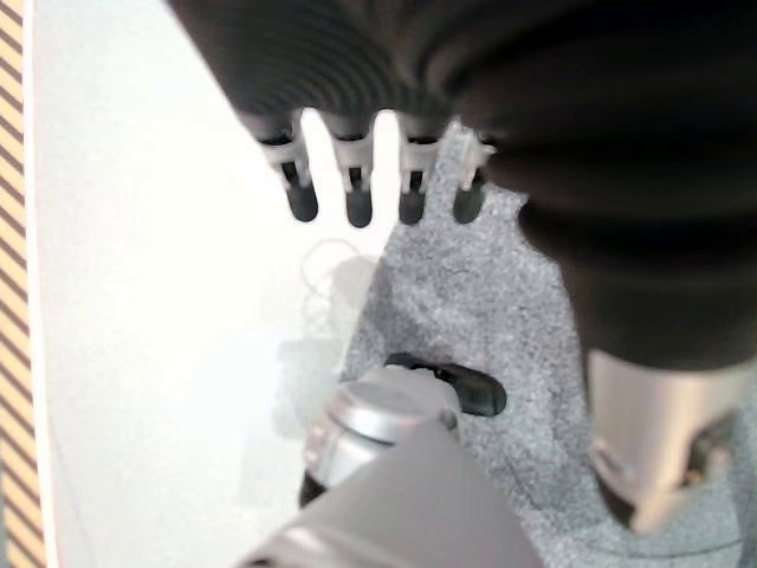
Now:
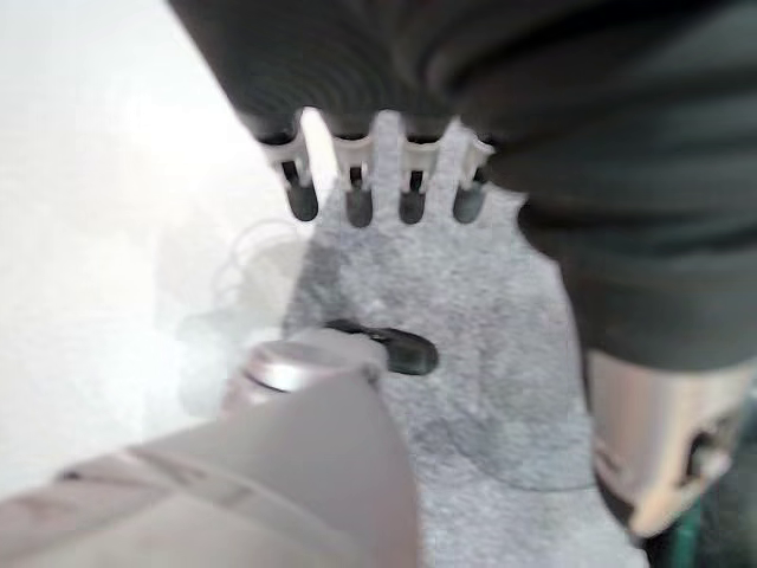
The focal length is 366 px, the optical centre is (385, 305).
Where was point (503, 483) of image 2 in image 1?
[579, 542]
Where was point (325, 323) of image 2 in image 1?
[389, 357]
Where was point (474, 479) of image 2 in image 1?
[546, 535]
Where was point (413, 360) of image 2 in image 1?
[479, 399]
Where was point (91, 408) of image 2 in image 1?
[173, 429]
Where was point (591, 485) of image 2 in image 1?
[685, 554]
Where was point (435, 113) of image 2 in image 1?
on the gripper
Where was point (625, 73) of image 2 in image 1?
on the gripper
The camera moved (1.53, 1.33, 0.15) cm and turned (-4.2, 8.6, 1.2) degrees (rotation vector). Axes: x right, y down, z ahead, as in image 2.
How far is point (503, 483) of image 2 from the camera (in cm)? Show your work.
Same point in image 1: (579, 542)
Lens distortion: small
Corrected for the turn = (579, 542) rotated by (4.2, -8.6, -1.2) degrees = (511, 489)
Parallax in x = 511 − 503 = 8 px, too small to triangulate
Estimated depth ≈ 64.7 cm
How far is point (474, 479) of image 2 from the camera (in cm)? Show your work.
Same point in image 1: (546, 535)
Lens distortion: small
Corrected for the turn = (546, 535) rotated by (4.2, -8.6, -1.2) degrees = (483, 486)
Parallax in x = 483 − 474 = 9 px, too small to triangulate
Estimated depth ≈ 64.2 cm
